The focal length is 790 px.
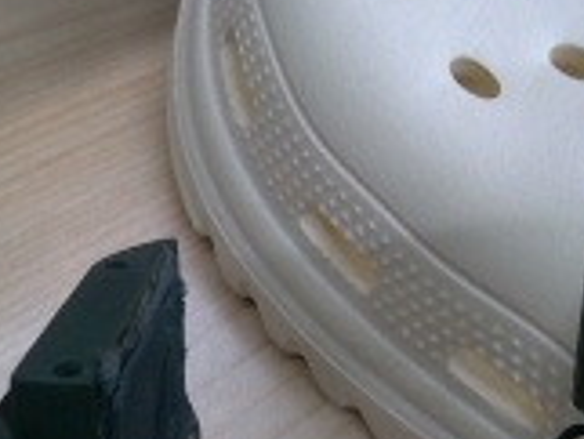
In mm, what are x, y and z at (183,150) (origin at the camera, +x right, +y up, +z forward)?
(-22, 14, 164)

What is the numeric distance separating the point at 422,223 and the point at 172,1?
10.7 centimetres

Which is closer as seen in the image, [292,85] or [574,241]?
[574,241]

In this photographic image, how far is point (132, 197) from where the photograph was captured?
176 millimetres

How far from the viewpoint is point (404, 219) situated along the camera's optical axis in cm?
12.8

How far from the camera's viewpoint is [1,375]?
0.153m

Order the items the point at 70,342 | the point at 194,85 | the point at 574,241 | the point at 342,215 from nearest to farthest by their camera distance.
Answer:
the point at 70,342 < the point at 574,241 < the point at 342,215 < the point at 194,85

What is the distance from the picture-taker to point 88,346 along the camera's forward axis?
76 mm

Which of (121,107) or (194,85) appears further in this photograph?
(121,107)

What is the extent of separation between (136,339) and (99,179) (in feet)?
0.338

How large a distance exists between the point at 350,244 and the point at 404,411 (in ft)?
0.109

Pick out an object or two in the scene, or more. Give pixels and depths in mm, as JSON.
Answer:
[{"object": "cream clog", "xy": [549, 128], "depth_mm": 121}]

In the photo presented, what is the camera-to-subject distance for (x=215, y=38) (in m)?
0.157

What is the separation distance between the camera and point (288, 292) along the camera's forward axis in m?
0.151

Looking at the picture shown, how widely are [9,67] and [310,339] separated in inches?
3.78

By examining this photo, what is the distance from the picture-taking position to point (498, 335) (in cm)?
12.3

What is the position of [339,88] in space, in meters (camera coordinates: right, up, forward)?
(0.008, 0.021, 0.132)

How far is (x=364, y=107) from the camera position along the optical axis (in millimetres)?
130
